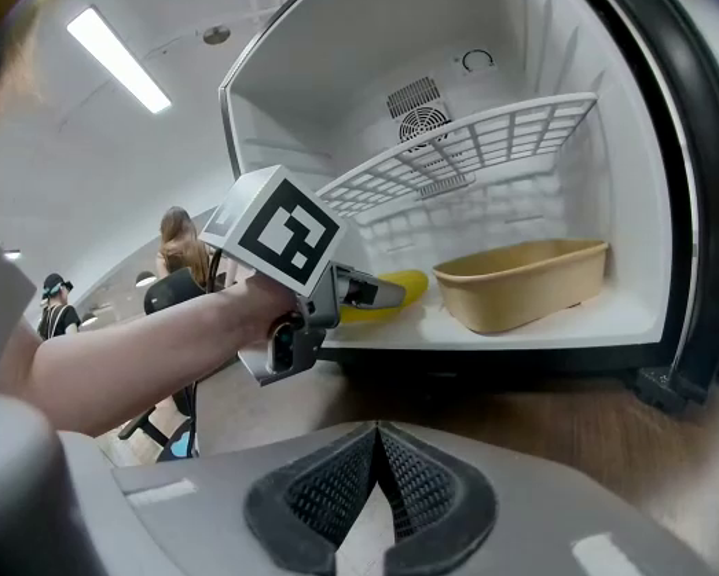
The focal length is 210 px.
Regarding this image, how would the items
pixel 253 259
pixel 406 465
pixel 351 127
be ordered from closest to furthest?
pixel 406 465 → pixel 253 259 → pixel 351 127

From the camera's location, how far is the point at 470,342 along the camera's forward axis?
5.77 inches

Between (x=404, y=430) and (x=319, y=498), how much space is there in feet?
0.163

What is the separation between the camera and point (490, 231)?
0.938ft

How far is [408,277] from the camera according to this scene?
29.1 cm

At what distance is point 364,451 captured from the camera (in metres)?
0.080

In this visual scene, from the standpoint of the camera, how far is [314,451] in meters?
0.066

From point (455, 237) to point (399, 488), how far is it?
34.0cm

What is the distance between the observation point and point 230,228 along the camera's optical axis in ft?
0.368

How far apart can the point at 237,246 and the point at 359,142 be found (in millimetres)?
363

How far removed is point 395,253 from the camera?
0.393 m

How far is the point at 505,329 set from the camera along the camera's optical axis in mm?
133

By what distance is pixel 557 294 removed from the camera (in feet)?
0.393

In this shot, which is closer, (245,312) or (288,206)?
(288,206)

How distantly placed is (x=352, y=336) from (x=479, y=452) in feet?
0.622

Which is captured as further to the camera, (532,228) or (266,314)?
(532,228)

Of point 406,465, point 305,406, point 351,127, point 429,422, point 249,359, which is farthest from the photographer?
point 351,127

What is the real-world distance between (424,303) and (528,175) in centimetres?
24.6

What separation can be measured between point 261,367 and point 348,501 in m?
0.137

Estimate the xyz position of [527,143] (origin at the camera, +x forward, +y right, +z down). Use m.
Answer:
(0.172, 0.183, -0.172)

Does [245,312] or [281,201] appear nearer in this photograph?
[281,201]

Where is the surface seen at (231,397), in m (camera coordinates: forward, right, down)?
(0.302, -0.226, 0.183)

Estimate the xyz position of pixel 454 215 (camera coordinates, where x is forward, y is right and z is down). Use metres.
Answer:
(0.314, 0.152, -0.122)
